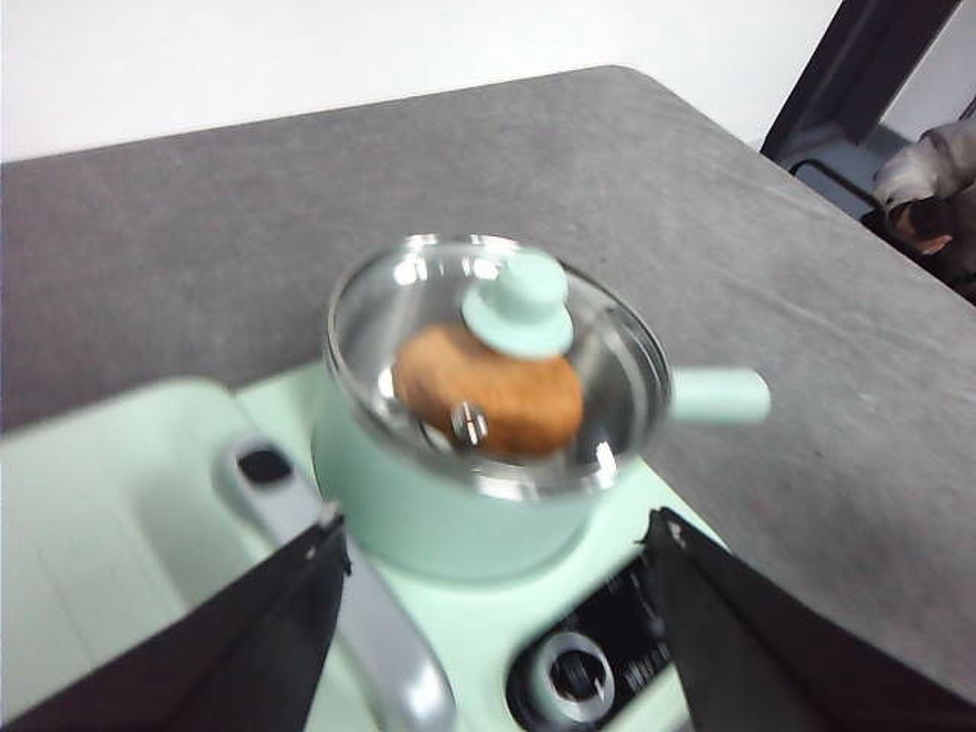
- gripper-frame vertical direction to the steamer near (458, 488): Down.
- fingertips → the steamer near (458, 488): 14.4 centimeters.
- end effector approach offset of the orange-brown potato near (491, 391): 17.5 centimeters.
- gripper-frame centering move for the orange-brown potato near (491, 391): 0.4 centimeters left, then 4.5 centimeters down.
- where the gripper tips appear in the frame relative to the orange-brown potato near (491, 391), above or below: Below.
